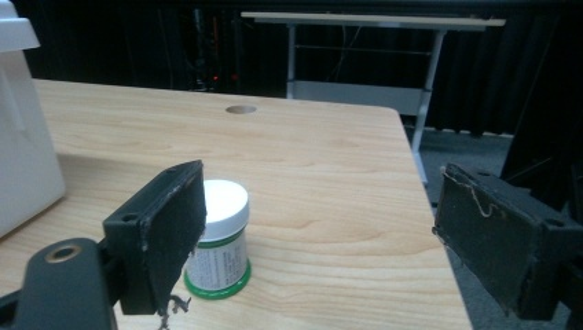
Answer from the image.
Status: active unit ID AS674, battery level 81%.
Is it pixel (21, 222) or pixel (553, 160) that's farther from the camera?
pixel (553, 160)

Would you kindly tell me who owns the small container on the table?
Sorry, the photo can't show that.

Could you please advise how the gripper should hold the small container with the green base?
Gently, around its sides, keeping it upright.

Tell me the distance from the viewpoint to the jar at (220, 241). Give it in cm. Number only.
15.0

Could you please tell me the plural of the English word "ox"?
Oxen

What's the range from the camera to pixel (198, 149) (cm)? Number only.
34.5

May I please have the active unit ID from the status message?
AS674

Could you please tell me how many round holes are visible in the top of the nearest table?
There is one round hole in the tabletop.

What depth would a depth sensor at the camera report for pixel (432, 223) (cm)? Number only.
23.4

